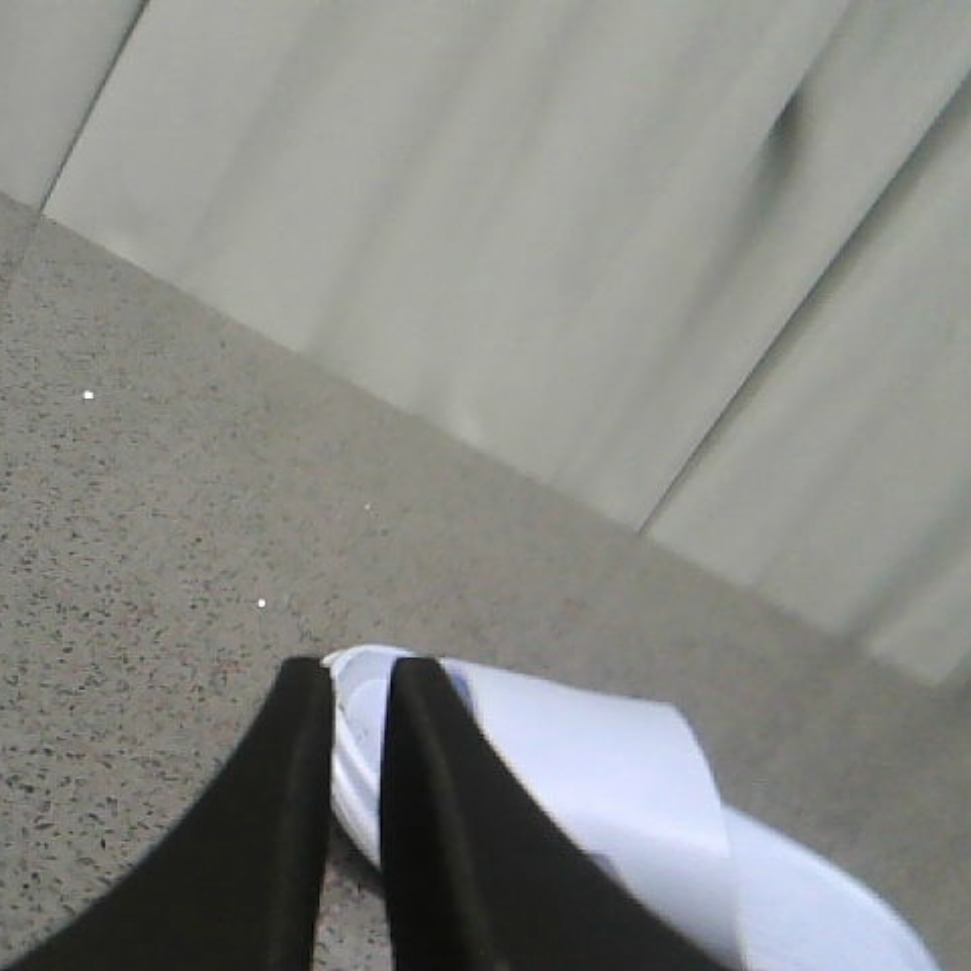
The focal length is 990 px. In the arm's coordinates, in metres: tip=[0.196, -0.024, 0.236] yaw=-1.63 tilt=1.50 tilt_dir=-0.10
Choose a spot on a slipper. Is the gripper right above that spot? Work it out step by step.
Slipper: pixel (613, 767)
Going straight down, the gripper lands: below the picture
Gap right in the picture ≈ 0.135 m
Gap up in the picture ≈ 0.137 m
Picture right, in the arm's axes = (cos(yaw), sin(yaw)) = (cos(-1.63), sin(-1.63)) = (-0.059, -0.998)
Picture up, in the arm's axes = (-sin(yaw), cos(yaw)) = (0.998, -0.059)
Move = gap right · picture right + gap up · picture up = 0.135 · (-0.059, -0.998) + 0.137 · (0.998, -0.059) = (0.129, -0.143) m
Goal = tip + move = (0.196, -0.024) + (0.129, -0.143) = (0.325, -0.167) m
Distance to move = √(0.129² + (-0.143)²) = 0.193 m
Lined up (within 0.02 m)? 0.193 ≥ 0.02, so no
